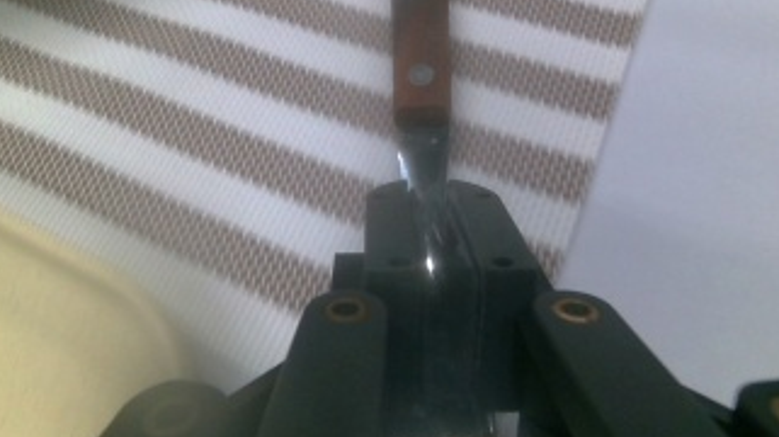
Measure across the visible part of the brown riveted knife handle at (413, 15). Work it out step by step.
True span ~ 1.3 cm
Endpoints: (394, 16), (447, 14)
Apparent span = sqrt((447 - 394)**2 + (16 - 14)**2) = 53 px
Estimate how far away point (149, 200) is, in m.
0.125
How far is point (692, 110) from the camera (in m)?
0.120
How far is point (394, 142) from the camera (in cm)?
11.4
